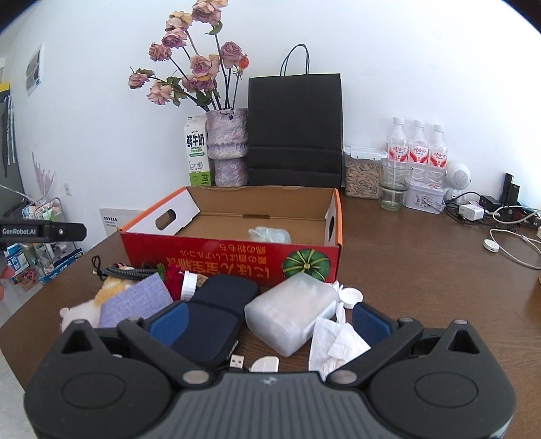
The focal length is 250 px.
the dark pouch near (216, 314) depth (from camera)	0.252 meters.
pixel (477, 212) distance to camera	0.488 meters.
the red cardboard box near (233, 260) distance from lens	0.321 meters.
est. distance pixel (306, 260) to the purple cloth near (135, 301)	0.202 meters.
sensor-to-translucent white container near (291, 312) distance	0.235 meters.
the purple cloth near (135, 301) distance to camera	0.240 meters.
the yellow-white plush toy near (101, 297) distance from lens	0.234 meters.
